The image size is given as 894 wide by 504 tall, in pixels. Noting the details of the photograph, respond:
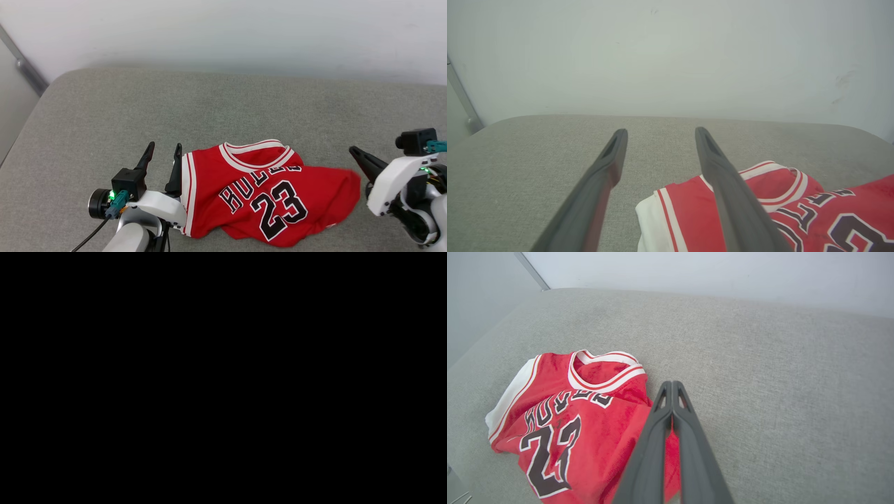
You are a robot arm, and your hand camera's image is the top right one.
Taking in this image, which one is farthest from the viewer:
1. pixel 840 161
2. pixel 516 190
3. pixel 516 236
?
pixel 840 161

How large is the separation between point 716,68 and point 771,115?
30.8 cm

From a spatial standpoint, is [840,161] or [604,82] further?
[604,82]

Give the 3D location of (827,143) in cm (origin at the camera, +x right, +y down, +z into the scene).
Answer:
(38.0, 5.5, 39.3)

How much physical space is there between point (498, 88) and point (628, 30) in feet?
1.626

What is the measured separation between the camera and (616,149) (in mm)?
88

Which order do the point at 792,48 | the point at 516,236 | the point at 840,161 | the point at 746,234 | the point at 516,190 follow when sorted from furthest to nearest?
the point at 792,48 → the point at 840,161 → the point at 516,190 → the point at 516,236 → the point at 746,234

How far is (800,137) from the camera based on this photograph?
40.8cm

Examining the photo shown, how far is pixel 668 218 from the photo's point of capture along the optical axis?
20.0 cm

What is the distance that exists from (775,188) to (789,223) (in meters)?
0.064

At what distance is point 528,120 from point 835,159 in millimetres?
696

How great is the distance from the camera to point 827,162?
326 millimetres

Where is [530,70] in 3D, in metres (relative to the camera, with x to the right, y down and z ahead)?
(-0.446, -0.162, 0.541)

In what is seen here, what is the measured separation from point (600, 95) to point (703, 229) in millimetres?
530

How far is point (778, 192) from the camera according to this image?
0.744 ft

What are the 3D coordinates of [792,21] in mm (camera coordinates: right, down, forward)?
(384, -308, 513)

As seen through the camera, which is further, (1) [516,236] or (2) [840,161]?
(2) [840,161]

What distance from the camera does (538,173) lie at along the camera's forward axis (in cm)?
26.0

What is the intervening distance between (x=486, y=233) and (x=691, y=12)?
23.86 inches

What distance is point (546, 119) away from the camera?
1.370 feet

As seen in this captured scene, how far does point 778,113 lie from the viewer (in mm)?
673

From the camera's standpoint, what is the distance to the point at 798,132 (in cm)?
43.1

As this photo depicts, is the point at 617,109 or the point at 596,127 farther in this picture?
the point at 617,109
